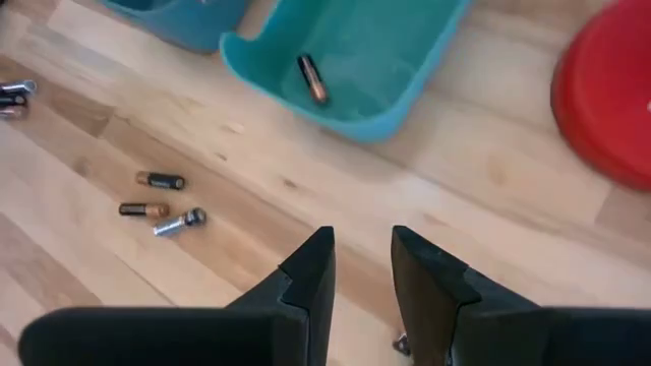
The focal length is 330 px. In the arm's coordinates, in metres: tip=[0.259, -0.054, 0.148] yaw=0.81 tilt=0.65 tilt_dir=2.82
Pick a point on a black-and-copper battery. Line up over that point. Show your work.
Black-and-copper battery: at (155, 179)
Spot straight below the gripper: (407, 254)
Gap right in the picture ~ -0.231 m
Gap up in the picture ~ 0.071 m
Picture right, in the arm's axes = (cos(yaw), sin(yaw)) = (cos(0.81), sin(0.81)) = (0.689, 0.724)
Picture up, in the arm's axes = (-sin(yaw), cos(yaw)) = (-0.724, 0.689)
Move = gap right * picture right + gap up * picture up = -0.231 * (0.689, 0.724) + 0.071 * (-0.724, 0.689) = (-0.211, -0.118) m
Goal = tip + move = (0.259, -0.054) + (-0.211, -0.118) = (0.048, -0.172) m
Distance to move = sqrt((-0.211)**2 + (-0.118)**2) = 0.242 m
Lined up before moving (within 0.02 m)? 0.242 >= 0.02, so no
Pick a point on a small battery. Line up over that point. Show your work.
Small battery: at (153, 209)
Spot straight below the gripper: (407, 254)
Gap right in the picture ~ -0.230 m
Gap up in the picture ~ 0.042 m
Picture right, in the arm's axes = (cos(yaw), sin(yaw)) = (cos(0.81), sin(0.81)) = (0.689, 0.724)
Picture up, in the arm's axes = (-sin(yaw), cos(yaw)) = (-0.724, 0.689)
Move = gap right * picture right + gap up * picture up = -0.230 * (0.689, 0.724) + 0.042 * (-0.724, 0.689) = (-0.189, -0.138) m
Goal = tip + move = (0.259, -0.054) + (-0.189, -0.138) = (0.070, -0.192) m
Distance to move = sqrt((-0.189)**2 + (-0.138)**2) = 0.234 m
Lined up before moving (within 0.02 m)? 0.234 >= 0.02, so no
